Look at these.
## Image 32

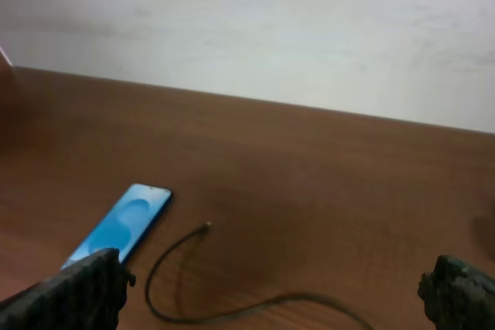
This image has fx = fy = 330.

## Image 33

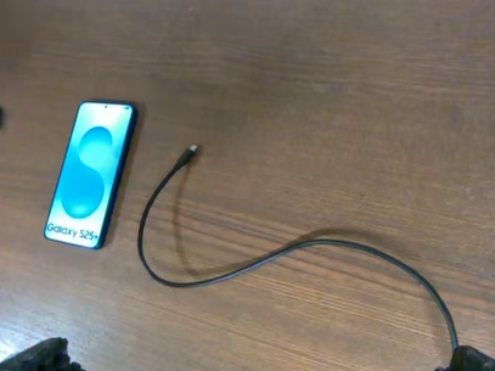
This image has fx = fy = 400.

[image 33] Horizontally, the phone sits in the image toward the left.
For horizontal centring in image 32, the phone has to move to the right.
